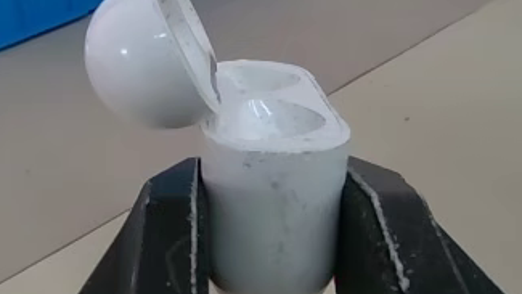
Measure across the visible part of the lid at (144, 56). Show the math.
Actual size: about 1.7 cm
Opposite edges: (91, 83), (203, 27)
Size in pixels = sqrt((203 - 91)^2 + (83 - 27)^2) = 125 px
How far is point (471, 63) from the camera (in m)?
0.328
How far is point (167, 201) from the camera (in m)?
0.077
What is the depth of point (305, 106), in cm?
8.3
